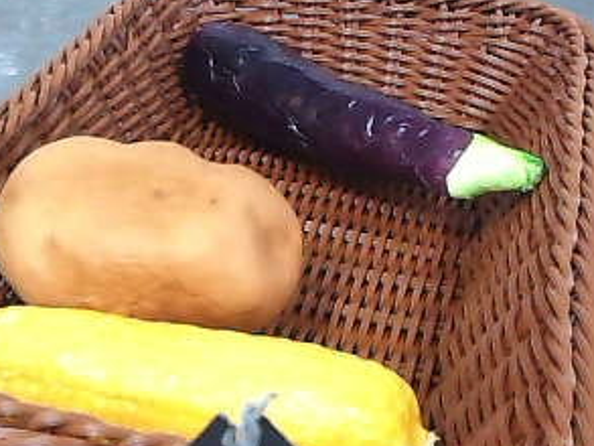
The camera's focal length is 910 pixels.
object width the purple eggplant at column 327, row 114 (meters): 0.036
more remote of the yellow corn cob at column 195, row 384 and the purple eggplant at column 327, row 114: purple eggplant
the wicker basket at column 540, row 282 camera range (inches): 9.7
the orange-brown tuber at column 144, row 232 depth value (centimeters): 24.5
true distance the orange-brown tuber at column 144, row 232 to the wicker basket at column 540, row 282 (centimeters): 10.7
